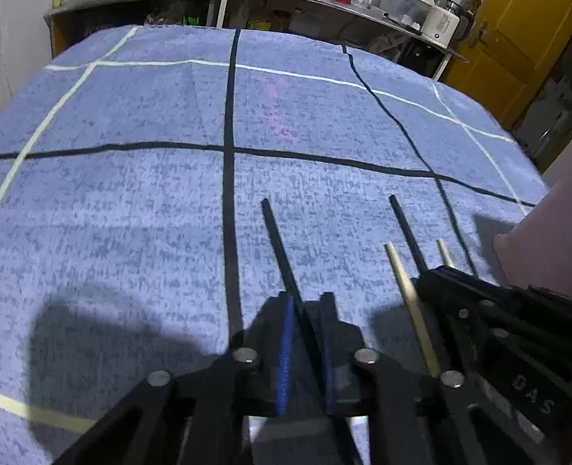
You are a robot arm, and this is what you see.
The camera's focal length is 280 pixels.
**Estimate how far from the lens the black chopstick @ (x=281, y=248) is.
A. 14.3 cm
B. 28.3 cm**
A

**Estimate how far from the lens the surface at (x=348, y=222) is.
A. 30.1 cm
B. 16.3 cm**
B

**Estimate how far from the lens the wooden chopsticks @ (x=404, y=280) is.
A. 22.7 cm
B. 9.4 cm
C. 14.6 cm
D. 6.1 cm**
C

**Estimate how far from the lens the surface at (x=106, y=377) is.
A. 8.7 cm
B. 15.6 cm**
A

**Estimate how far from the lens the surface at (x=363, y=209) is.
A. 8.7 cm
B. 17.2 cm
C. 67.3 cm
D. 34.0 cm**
B

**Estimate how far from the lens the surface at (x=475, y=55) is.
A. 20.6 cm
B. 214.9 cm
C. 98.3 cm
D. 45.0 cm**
C

